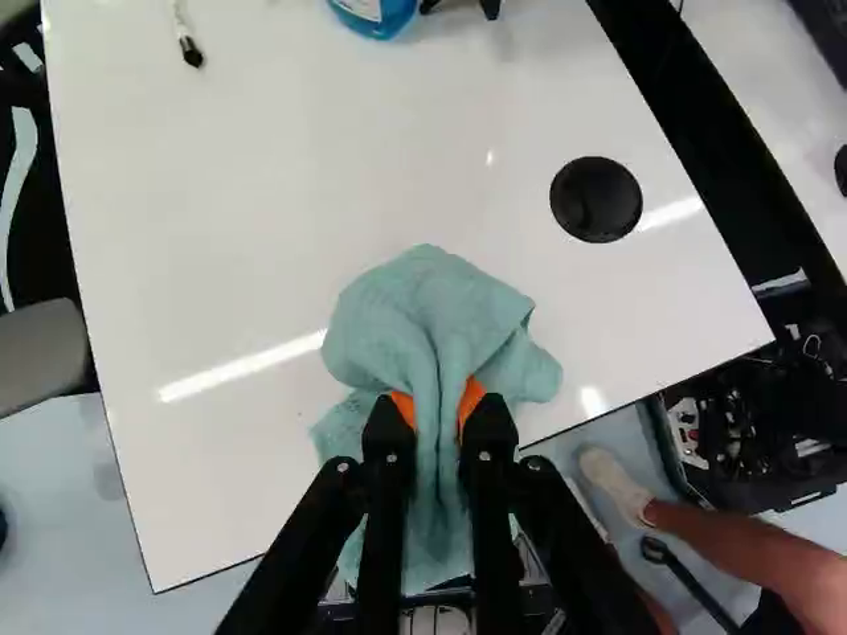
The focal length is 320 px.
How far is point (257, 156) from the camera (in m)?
0.318
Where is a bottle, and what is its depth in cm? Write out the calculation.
Position in the image: (375, 19)
Opposite edges: (340, 19), (410, 19)
Apparent size = 410 - 340 = 70 px
Real size ~ 7.4 cm
Depth = focal length * real size / apparent size = 320 * 7.4 / 70 = 33.8 cm
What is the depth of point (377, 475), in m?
0.119
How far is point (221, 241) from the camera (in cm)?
30.6
